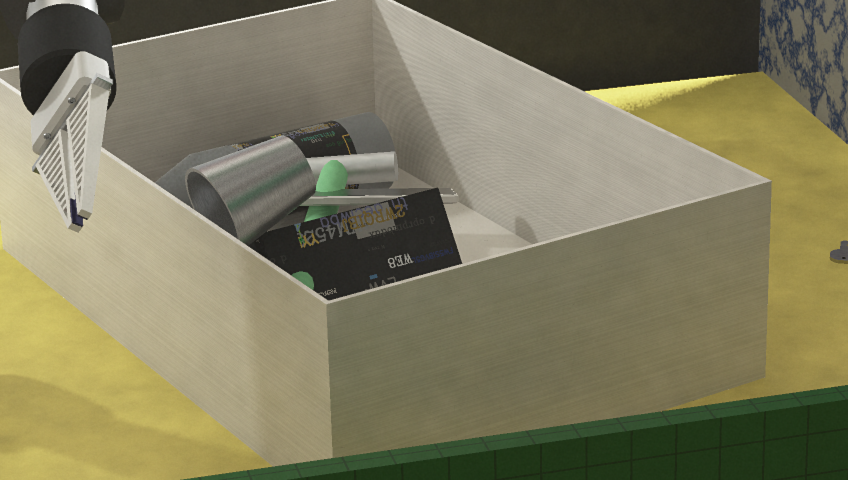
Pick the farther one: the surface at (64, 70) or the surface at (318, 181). surface at (318, 181)
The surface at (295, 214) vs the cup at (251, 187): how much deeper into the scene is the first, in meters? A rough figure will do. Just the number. 0.4
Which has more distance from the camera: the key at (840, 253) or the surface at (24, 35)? key at (840, 253)
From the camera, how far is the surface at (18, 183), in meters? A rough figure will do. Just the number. 2.3
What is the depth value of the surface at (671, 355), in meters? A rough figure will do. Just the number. 2.0
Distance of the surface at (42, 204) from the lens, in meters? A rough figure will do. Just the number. 2.2
